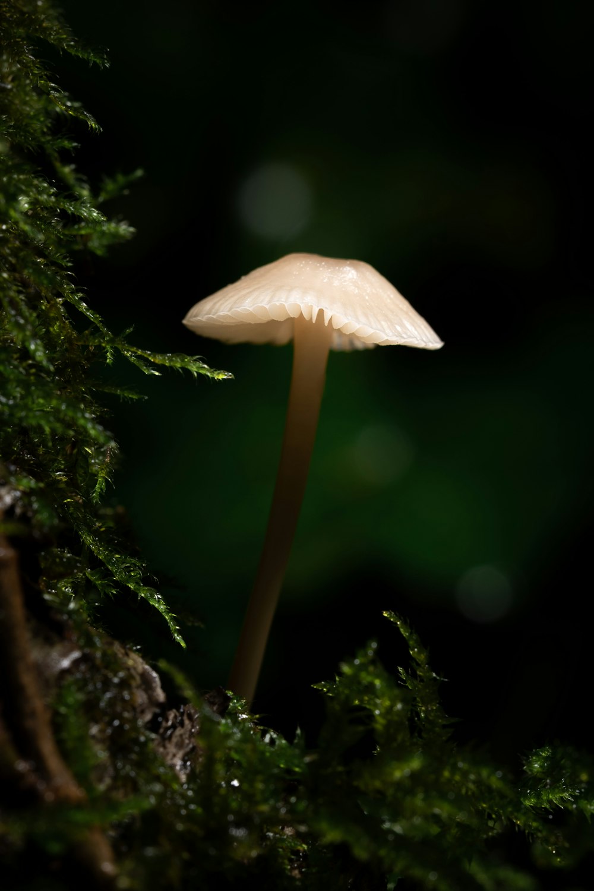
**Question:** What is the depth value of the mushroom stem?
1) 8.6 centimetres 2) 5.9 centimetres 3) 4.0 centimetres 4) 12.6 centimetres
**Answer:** 1) 8.6 centimetres

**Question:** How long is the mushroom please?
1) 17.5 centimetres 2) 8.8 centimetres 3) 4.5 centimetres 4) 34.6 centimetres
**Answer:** 3) 4.5 centimetres

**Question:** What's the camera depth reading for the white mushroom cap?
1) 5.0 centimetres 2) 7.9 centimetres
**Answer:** 2) 7.9 centimetres

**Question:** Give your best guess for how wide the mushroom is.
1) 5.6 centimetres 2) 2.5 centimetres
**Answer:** 2) 2.5 centimetres

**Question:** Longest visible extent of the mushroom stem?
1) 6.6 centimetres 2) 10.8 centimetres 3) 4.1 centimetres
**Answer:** 3) 4.1 centimetres

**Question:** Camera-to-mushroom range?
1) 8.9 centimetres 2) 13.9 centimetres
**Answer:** 1) 8.9 centimetres

